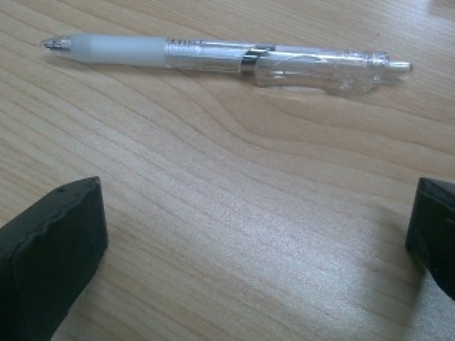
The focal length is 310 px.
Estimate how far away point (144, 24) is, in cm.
14.2
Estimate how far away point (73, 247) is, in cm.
6.9
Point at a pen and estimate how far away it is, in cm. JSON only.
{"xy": [344, 71], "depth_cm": 12.0}
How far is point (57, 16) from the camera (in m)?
0.14
